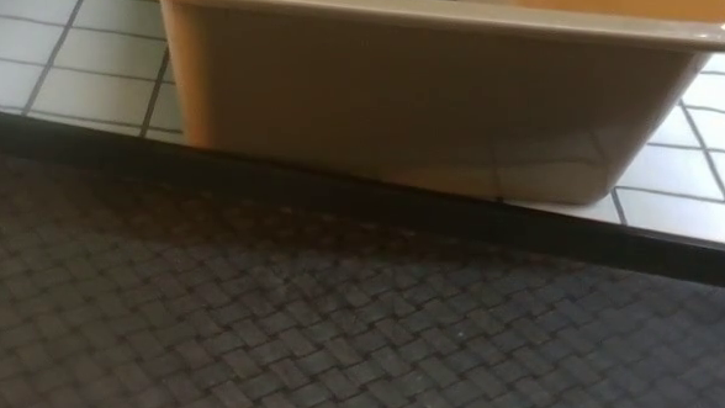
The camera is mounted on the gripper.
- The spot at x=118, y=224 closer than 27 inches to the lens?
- Yes.
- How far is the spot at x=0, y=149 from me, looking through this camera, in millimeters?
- 395 millimeters.
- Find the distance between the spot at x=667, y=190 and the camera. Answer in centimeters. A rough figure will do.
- 44 centimeters.
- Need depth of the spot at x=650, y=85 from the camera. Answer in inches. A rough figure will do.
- 15 inches.
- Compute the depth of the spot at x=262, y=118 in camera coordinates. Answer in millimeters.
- 398 millimeters.
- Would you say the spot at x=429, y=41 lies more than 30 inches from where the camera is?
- No.
